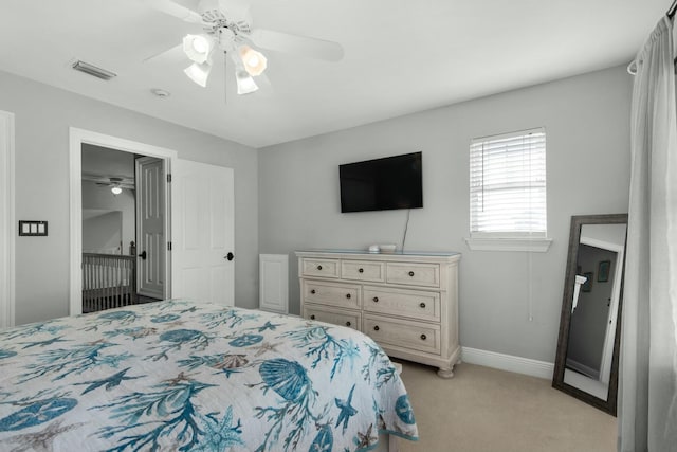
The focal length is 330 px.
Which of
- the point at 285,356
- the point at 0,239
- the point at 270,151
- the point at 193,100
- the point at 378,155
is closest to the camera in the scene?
the point at 285,356

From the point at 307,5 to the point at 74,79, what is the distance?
2.11 m

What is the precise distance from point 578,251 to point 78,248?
412 cm

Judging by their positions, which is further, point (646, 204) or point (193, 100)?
point (193, 100)

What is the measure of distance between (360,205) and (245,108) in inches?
60.8

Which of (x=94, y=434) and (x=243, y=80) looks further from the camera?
(x=243, y=80)

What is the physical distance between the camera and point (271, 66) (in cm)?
246

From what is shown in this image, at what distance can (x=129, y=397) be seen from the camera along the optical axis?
38.0 inches

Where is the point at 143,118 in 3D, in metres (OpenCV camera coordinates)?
(-1.99, -1.10, 3.37)

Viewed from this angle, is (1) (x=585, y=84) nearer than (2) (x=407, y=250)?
Yes

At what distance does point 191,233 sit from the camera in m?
3.79

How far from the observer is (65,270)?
2.79 meters

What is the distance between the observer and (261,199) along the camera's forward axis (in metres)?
4.63

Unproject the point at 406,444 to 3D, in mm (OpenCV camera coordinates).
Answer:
(388, 1240, 1879)

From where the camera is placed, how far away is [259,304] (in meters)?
4.54

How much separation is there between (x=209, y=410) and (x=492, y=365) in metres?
2.76

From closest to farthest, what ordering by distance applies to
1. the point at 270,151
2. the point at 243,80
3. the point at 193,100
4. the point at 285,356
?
the point at 285,356
the point at 243,80
the point at 193,100
the point at 270,151

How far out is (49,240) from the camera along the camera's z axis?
271cm

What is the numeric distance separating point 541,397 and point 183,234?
3.66m

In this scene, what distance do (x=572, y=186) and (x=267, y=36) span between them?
250 centimetres

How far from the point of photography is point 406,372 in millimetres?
2869

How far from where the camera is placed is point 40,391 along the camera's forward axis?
100cm

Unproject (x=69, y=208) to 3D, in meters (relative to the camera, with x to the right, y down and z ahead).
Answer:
(-2.30, -0.15, 2.82)
